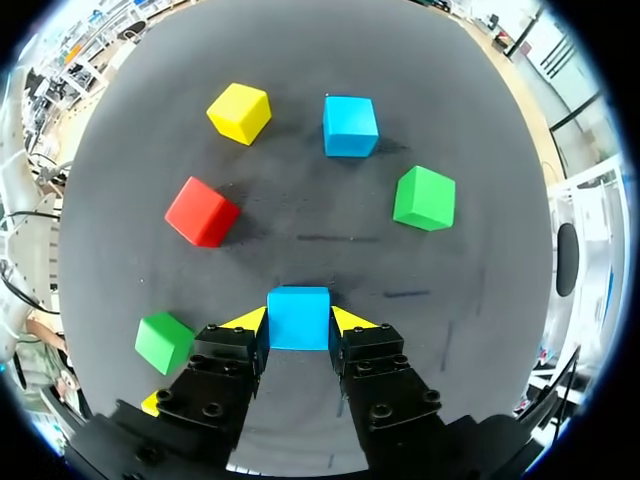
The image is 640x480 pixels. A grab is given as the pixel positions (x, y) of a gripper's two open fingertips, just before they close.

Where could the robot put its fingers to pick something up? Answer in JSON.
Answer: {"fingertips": [[210, 157], [256, 86]]}

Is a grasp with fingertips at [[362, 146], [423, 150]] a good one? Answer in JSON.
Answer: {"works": false, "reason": "finger_hits_object"}

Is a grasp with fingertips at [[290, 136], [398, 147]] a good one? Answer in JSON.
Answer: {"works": true}

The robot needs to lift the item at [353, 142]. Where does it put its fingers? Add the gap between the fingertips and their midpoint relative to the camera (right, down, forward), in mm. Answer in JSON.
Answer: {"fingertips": [[308, 133], [382, 136]], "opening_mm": 52, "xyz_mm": [27, -68, 131]}

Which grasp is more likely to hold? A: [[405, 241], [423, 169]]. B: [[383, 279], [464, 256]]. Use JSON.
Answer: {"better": "A", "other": "misses"}

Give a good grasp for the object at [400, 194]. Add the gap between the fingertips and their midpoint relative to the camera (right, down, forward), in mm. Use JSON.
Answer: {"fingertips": [[402, 253], [424, 161]], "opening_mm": 70, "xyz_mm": [72, -20, 125]}

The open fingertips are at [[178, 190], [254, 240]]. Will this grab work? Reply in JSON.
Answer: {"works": true}

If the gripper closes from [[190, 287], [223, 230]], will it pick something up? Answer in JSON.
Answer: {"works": false, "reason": "finger_hits_object"}

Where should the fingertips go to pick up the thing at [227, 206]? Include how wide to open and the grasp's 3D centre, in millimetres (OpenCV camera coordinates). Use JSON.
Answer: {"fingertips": [[193, 259], [226, 175]], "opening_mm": 59, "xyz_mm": [-63, -11, 126]}

